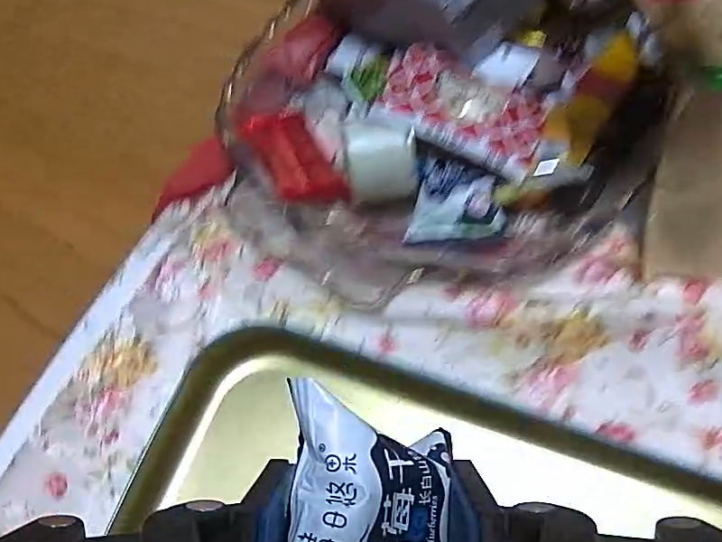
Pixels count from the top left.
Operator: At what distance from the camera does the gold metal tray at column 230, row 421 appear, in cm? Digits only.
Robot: 31.8
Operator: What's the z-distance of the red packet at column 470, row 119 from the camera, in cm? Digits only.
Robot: 32.1
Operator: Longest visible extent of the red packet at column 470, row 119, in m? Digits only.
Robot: 0.085
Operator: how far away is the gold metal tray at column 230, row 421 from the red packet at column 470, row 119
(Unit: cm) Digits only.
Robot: 18.8
